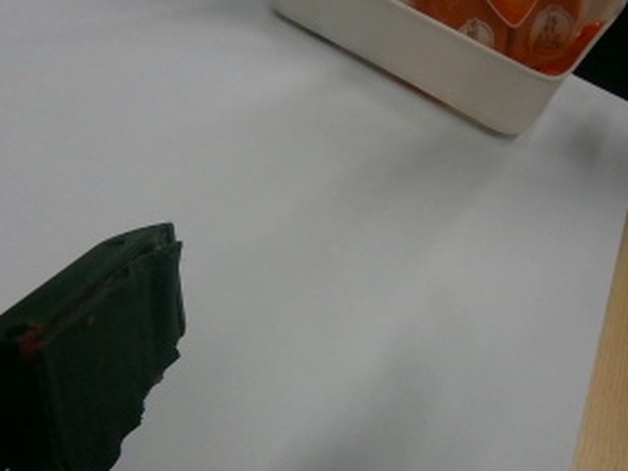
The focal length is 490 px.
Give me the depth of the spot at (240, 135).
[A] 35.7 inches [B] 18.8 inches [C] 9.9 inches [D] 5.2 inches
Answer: C
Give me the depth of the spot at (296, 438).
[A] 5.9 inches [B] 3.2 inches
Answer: A
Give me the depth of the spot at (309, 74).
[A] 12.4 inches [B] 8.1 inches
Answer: A
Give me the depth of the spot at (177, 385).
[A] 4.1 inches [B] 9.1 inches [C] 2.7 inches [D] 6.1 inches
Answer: D
